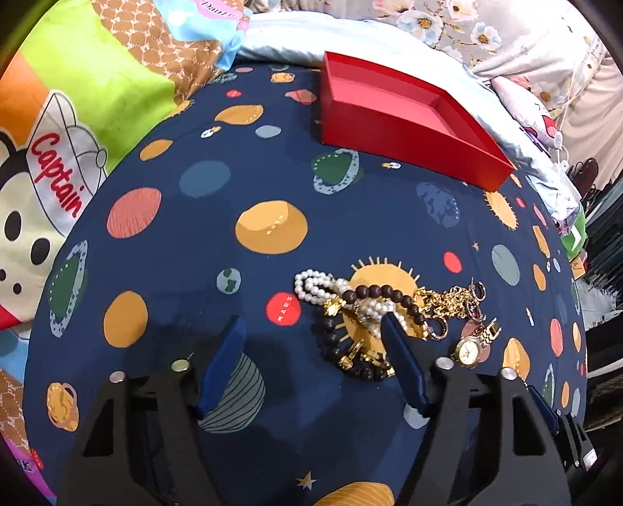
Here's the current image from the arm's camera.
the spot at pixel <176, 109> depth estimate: 21.8 centimetres
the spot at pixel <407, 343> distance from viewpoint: 8.4 centimetres
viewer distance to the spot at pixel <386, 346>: 10.2 centimetres
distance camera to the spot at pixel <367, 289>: 12.5 centimetres
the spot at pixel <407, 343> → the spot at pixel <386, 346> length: 2.1 centimetres
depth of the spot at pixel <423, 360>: 7.4 centimetres
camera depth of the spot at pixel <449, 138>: 19.1 centimetres
